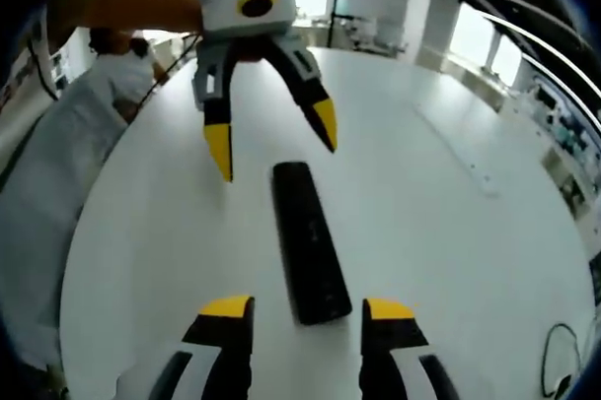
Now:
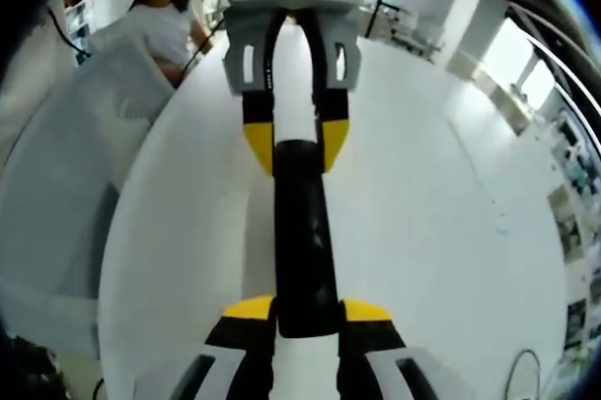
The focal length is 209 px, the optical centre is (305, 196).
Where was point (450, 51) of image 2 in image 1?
[414, 49]
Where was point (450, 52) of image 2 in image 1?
[414, 50]
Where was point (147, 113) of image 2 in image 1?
[106, 148]
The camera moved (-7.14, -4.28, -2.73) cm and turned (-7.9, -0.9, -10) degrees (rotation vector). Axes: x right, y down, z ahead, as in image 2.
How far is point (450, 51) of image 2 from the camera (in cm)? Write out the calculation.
In image 1: (414, 49)
Lens distortion: too large to triangulate
Depth by eye ~ 202.6 cm
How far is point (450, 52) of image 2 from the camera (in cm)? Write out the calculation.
In image 1: (414, 50)
Lens distortion: too large to triangulate
Depth by eye ~ 203.7 cm
